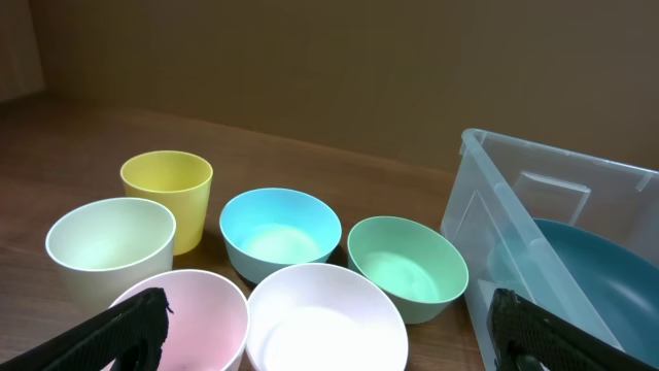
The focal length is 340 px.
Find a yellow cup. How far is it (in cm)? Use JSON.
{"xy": [166, 175], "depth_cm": 33.4}
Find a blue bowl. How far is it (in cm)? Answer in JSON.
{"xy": [280, 226], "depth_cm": 38.8}
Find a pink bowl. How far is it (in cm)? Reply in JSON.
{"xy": [209, 319], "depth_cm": 21.9}
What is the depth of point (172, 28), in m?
0.55
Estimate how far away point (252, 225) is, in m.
0.37
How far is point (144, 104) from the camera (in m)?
0.61
